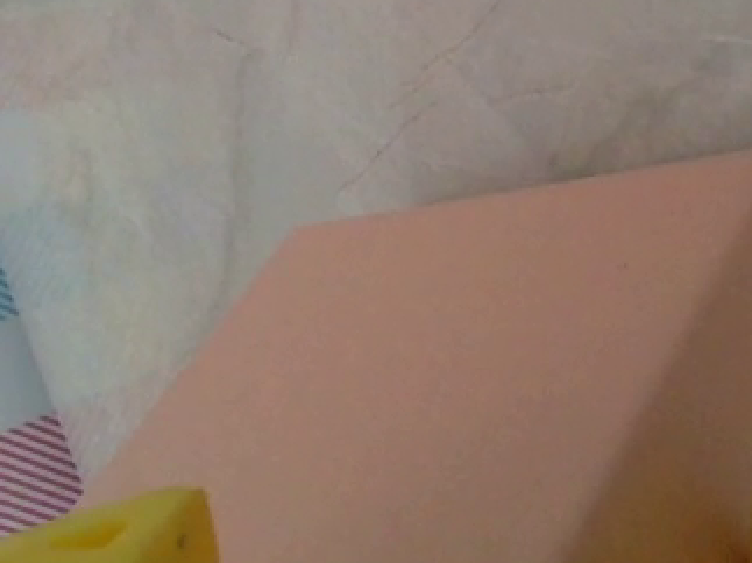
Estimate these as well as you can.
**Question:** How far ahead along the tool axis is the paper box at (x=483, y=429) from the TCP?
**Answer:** 0.017 m along the approach axis.

